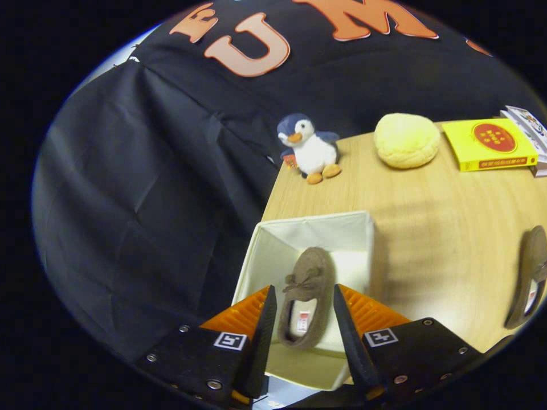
proximity winner the counter at (434, 228) vs the spot at (195, 154)	The counter at (434, 228)
proximity winner the spot at (185, 284) vs the spot at (443, 246)	The spot at (443, 246)
proximity winner the open storage box at (274, 250) vs the spot at (282, 91)	The open storage box at (274, 250)
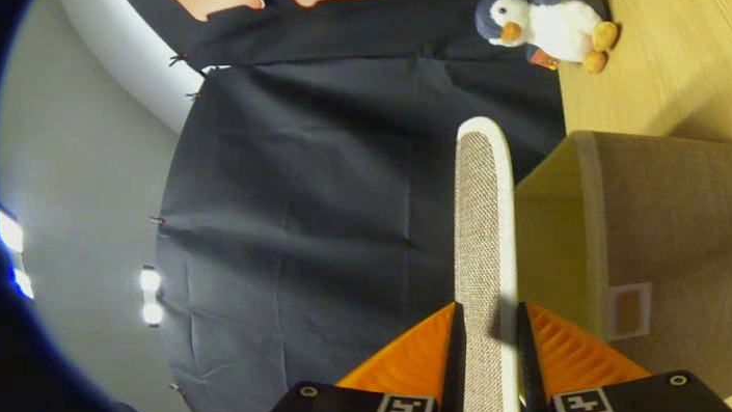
proximity winner the spot at (235, 201) vs the spot at (395, 359)	The spot at (395, 359)
proximity winner the spot at (652, 283) vs the spot at (332, 200)	The spot at (652, 283)
proximity winner the spot at (579, 385) vs the spot at (428, 116)	The spot at (579, 385)
